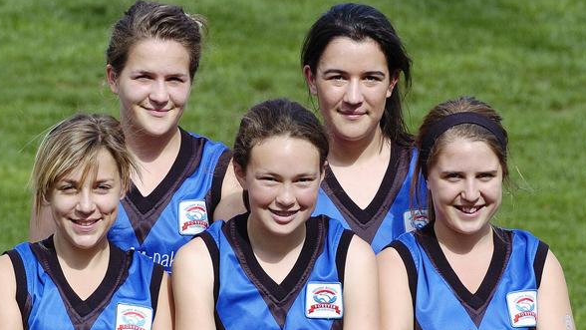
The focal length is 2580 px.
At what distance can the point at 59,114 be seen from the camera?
21.4 metres

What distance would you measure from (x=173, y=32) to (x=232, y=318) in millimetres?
1612

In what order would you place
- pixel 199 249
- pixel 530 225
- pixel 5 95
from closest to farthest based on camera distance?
pixel 199 249, pixel 530 225, pixel 5 95

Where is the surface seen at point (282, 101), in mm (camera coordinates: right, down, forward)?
(-41, -247, 10008)

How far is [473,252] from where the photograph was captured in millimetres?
10151

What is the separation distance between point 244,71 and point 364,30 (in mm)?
12576

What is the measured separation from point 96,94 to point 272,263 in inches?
491

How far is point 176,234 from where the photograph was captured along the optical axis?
34.8ft

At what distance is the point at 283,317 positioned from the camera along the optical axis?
380 inches

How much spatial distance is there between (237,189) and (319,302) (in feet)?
4.26

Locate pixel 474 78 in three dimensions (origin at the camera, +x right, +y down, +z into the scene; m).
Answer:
(1.64, -0.78, 23.24)

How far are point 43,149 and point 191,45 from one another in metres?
1.38

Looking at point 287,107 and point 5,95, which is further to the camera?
point 5,95

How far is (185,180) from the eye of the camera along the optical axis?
10.8 meters

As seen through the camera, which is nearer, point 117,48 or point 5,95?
point 117,48

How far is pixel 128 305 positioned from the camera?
9.71 metres

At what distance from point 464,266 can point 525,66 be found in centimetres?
1406

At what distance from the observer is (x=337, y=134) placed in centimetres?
1077

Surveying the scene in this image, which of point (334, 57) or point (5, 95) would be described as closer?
point (334, 57)

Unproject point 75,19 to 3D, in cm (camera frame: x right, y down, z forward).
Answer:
(-207, -138, 2455)

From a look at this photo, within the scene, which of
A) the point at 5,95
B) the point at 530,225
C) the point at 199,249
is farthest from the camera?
the point at 5,95

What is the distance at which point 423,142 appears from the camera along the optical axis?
33.8ft

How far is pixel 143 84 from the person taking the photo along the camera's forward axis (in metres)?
10.6
